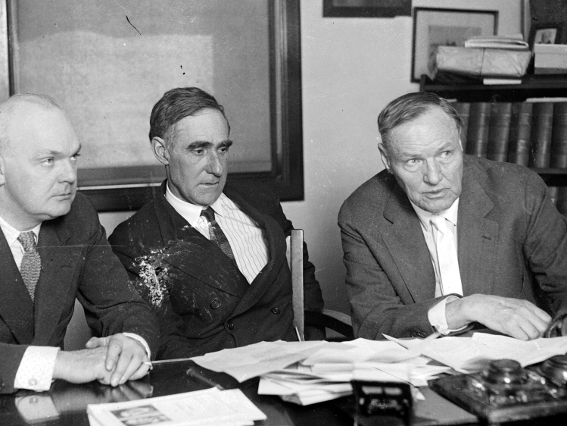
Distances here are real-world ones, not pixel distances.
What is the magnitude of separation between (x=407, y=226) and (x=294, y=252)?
408 mm

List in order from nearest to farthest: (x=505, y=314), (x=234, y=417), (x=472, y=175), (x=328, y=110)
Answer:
(x=234, y=417) < (x=505, y=314) < (x=472, y=175) < (x=328, y=110)

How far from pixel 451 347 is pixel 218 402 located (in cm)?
55

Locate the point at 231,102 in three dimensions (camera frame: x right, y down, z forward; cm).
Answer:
(-25, -54, 325)

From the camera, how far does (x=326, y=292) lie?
345 cm

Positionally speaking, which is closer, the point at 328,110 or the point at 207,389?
the point at 207,389

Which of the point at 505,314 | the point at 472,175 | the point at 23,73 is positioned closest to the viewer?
the point at 505,314

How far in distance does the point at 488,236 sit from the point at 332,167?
1287 mm

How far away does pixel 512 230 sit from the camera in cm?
224

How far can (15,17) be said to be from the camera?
9.32 feet

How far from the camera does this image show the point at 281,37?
3.28 metres

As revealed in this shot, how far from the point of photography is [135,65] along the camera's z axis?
3071mm

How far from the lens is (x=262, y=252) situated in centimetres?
267

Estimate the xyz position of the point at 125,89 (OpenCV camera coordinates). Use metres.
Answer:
(-0.73, -0.57, 3.07)

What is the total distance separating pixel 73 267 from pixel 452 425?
46.9 inches

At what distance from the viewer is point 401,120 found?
2.19 meters

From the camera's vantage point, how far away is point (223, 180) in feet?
8.60

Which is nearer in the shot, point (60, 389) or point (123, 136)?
point (60, 389)

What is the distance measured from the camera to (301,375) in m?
1.31

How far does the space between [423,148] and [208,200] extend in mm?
860

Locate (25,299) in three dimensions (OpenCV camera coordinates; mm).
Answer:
(-722, 240, 1843)

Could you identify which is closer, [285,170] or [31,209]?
[31,209]

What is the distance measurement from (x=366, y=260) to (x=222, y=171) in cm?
70
